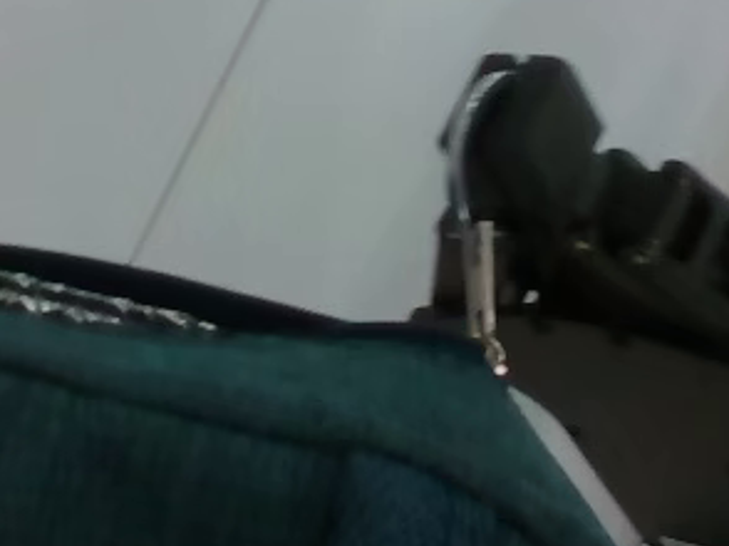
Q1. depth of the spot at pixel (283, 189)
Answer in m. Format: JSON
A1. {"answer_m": 0.76}

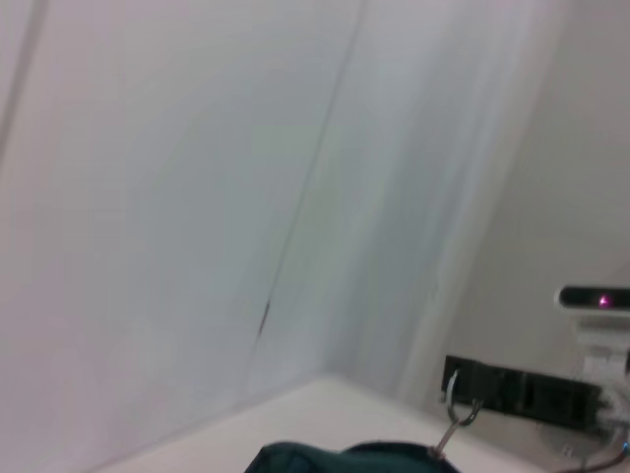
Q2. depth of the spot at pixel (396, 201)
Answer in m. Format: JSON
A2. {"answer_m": 0.93}

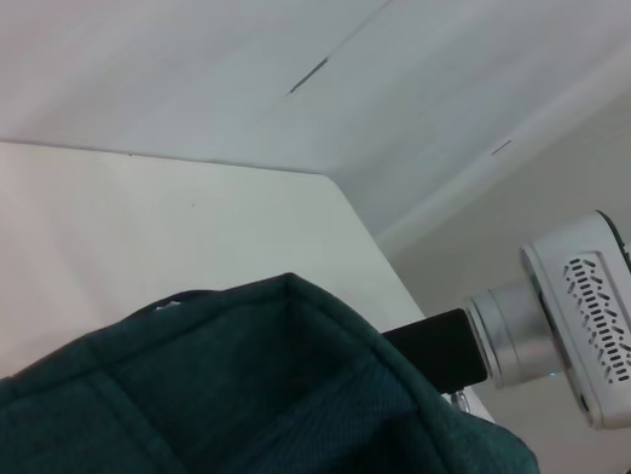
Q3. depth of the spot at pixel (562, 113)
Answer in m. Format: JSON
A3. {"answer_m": 1.24}

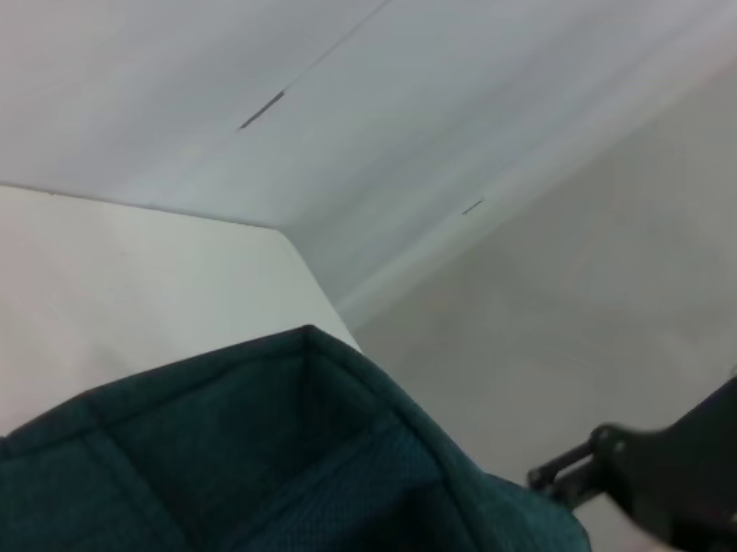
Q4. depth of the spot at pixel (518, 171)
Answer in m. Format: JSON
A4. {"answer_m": 1.23}

